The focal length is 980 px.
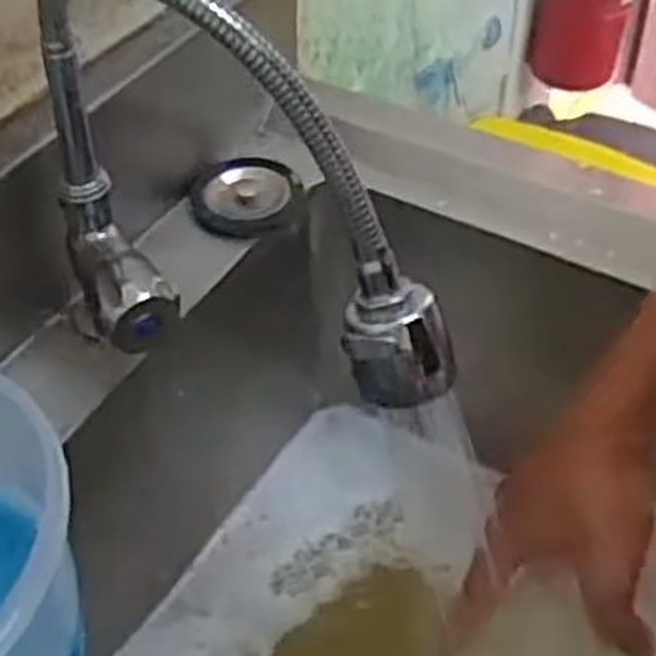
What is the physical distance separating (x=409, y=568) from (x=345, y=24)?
1.542 ft

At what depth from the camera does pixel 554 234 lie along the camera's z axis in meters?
0.666

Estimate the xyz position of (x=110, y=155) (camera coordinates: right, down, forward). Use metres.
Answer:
(-0.153, -0.121, 0.674)

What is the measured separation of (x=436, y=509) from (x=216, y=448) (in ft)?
0.586

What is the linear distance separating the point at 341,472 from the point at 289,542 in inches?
3.17

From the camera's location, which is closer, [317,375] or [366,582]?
[366,582]

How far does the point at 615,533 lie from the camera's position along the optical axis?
0.501 meters

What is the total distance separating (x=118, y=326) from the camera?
51.6 centimetres

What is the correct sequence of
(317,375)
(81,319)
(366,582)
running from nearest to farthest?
1. (81,319)
2. (366,582)
3. (317,375)

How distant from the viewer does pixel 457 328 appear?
0.809 meters

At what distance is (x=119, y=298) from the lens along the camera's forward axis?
1.692 ft

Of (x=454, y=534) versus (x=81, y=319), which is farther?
(x=454, y=534)

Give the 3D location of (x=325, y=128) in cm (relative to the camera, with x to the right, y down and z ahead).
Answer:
(-0.1, -8.8, 42.5)

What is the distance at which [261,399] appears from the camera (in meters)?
0.815

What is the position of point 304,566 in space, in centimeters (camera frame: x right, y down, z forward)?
(-2.0, 17.6, 77.3)

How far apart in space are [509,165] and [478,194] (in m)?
0.033

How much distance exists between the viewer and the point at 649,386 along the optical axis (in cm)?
48.3

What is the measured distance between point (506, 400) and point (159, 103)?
371 mm

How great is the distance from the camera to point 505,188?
681 millimetres

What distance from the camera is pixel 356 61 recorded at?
3.043 ft

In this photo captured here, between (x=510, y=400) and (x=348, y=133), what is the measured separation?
275 mm

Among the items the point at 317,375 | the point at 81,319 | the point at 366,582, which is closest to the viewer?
the point at 81,319
